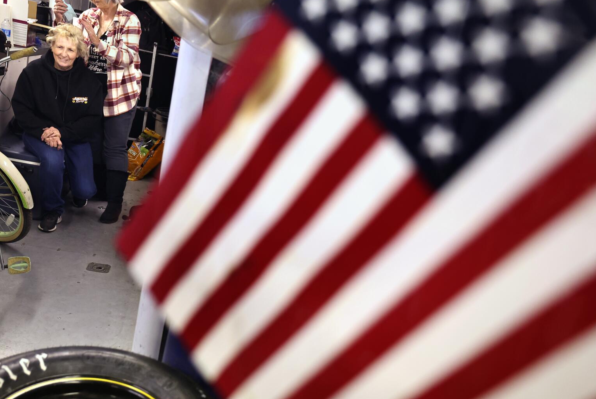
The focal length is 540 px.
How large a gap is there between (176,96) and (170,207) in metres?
0.82

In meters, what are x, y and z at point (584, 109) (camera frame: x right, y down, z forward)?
(0.35, -0.11, 0.66)

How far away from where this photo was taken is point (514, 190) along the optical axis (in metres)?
0.70

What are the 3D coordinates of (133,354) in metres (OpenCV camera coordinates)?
(-0.46, 0.43, 1.48)

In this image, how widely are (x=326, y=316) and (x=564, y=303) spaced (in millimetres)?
329

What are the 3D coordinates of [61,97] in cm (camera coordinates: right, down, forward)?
(-175, -76, 395)

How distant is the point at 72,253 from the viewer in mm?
3664

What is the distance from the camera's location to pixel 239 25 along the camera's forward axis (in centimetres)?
127

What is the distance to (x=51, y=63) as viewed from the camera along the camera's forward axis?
12.8ft

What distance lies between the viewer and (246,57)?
34.4 inches

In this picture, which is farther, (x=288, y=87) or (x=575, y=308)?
(x=288, y=87)

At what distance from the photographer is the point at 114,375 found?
4.57 ft

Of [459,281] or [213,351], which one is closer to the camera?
[459,281]

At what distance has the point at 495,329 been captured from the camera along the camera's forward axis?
72cm

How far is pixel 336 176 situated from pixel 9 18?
454 cm

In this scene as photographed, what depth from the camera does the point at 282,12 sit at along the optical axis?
0.84 metres

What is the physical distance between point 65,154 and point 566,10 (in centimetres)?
407

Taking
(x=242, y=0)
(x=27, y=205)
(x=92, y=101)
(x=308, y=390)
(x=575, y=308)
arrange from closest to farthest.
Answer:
(x=575, y=308)
(x=308, y=390)
(x=242, y=0)
(x=27, y=205)
(x=92, y=101)

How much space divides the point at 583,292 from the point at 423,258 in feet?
0.65

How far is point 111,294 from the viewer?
10.6 ft

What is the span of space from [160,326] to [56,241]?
7.39ft

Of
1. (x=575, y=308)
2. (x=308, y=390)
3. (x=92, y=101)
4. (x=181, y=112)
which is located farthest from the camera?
(x=92, y=101)
